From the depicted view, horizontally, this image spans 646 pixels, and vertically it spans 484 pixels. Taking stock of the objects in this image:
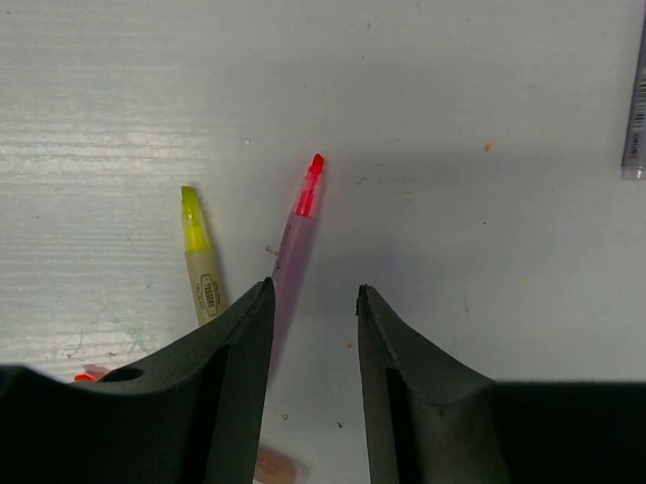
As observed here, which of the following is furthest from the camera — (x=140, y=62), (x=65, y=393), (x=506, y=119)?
(x=506, y=119)

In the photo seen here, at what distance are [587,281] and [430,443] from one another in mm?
210

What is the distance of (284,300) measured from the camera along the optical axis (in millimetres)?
194

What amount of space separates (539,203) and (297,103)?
0.12 meters

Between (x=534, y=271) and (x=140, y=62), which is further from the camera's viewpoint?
(x=534, y=271)

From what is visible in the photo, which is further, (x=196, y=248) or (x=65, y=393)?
(x=196, y=248)

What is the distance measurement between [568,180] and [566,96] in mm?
39

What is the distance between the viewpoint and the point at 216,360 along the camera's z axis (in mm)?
84

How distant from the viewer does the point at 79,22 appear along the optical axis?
0.17 meters

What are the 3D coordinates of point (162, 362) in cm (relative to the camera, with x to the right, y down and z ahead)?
(-2.9, 2.2, 8.3)

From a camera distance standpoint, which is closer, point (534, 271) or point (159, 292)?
point (159, 292)

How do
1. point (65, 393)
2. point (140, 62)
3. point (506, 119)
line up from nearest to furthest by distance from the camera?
point (65, 393) → point (140, 62) → point (506, 119)

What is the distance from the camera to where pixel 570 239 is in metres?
0.22

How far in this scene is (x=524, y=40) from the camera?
0.653 ft

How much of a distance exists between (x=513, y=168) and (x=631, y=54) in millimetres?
81

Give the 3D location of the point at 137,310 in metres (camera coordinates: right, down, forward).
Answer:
(-0.076, 0.028, 0.186)

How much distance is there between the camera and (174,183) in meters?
0.18

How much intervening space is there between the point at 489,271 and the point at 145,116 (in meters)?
0.16

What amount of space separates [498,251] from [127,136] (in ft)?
0.56

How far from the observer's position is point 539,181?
0.21m

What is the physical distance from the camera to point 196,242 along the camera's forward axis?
0.18 meters

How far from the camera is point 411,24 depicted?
18.9cm

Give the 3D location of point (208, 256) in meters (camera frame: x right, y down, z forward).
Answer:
(-0.046, 0.006, 0.184)
